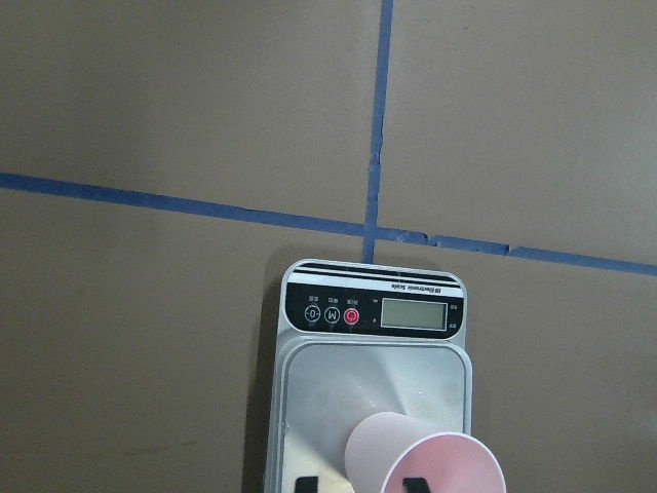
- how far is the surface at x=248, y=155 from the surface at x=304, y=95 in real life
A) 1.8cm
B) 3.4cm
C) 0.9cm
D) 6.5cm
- D
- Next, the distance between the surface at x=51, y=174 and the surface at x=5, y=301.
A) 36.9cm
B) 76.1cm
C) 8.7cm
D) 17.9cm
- C
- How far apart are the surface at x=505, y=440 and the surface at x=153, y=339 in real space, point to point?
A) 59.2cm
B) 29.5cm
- B
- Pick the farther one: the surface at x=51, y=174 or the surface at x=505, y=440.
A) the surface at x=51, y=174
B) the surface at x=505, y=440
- B
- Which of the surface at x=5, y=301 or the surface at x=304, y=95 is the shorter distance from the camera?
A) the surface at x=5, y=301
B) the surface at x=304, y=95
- A
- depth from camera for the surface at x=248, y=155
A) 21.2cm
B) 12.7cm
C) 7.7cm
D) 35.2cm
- D
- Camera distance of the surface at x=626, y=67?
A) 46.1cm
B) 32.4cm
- A
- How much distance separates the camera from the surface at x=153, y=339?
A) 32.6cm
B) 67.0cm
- A
